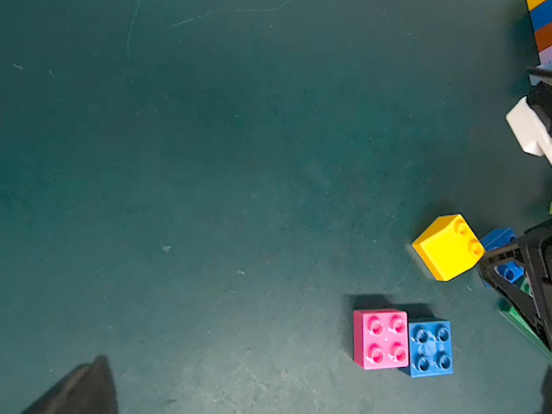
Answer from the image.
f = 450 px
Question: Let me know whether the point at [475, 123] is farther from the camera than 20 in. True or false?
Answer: false

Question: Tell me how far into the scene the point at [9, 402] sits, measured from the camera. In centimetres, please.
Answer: around 27.9 cm

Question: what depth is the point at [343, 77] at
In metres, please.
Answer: around 0.325 m

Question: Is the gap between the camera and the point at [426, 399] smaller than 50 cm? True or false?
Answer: true

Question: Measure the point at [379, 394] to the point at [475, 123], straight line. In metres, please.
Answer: around 0.202 m

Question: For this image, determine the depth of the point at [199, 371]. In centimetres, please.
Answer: around 29.6 cm

